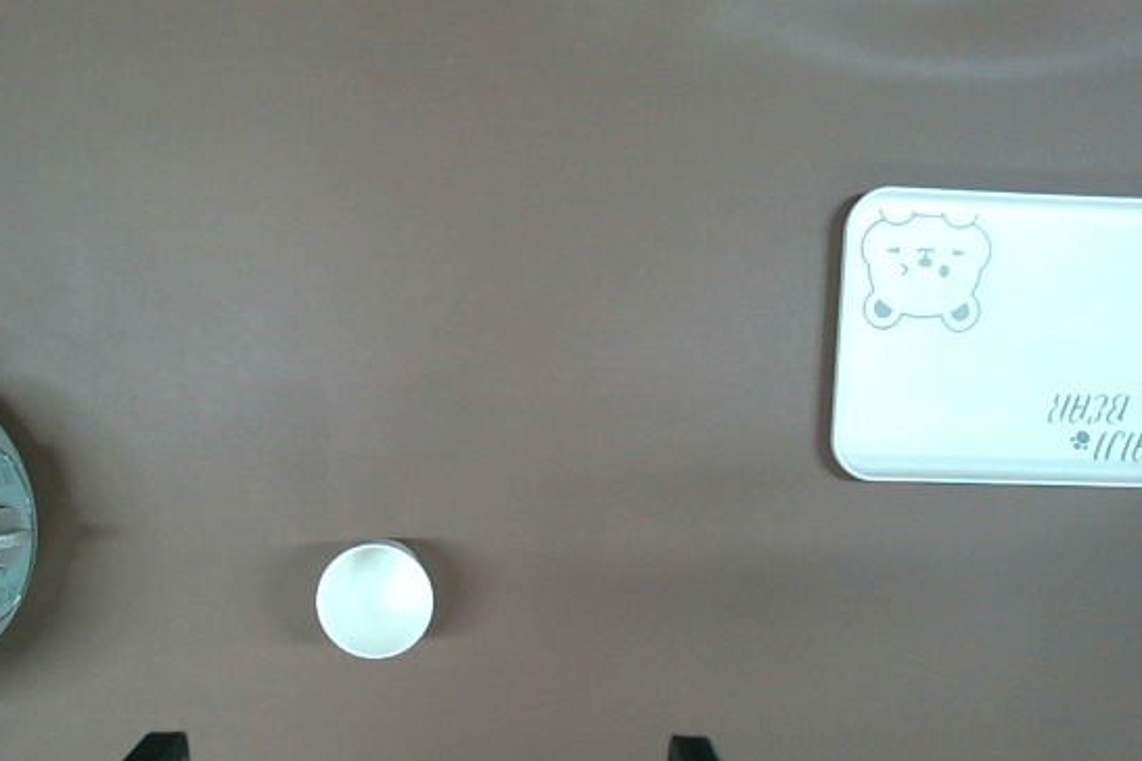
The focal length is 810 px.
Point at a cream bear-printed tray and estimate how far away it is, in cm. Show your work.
Location: (990, 306)
Edges: (986, 482), (992, 192)
Span in the image = sqrt((992 - 986)^2 + (482 - 192)^2) = 290 px
Physical span ≈ 22.3 cm
Distance from the camera = focal length * physical span / span in the image = 810 * 22.3 / 290 = 62.3 cm
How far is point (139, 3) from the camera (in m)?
0.576
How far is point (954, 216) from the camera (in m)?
0.615
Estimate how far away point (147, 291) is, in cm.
59.3
